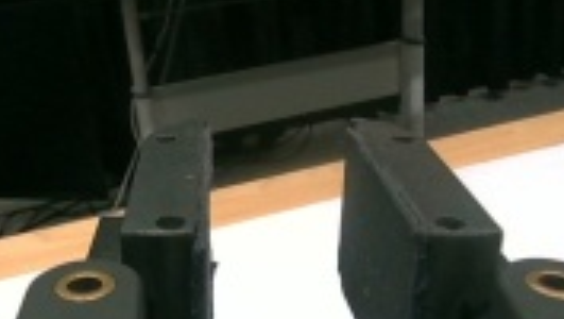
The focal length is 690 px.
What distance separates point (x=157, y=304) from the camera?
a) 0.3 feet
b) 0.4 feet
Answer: a
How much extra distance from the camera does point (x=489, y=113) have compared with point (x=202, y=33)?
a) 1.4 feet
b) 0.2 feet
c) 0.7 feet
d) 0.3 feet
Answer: a
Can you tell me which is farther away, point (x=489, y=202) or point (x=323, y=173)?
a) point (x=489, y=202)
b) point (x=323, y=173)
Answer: b
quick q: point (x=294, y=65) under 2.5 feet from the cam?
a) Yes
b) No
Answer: b
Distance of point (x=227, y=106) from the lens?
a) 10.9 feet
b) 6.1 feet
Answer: b
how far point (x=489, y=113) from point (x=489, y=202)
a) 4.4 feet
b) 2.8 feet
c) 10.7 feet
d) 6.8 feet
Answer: d
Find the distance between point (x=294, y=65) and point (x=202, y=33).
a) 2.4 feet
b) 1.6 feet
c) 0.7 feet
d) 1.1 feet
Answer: d
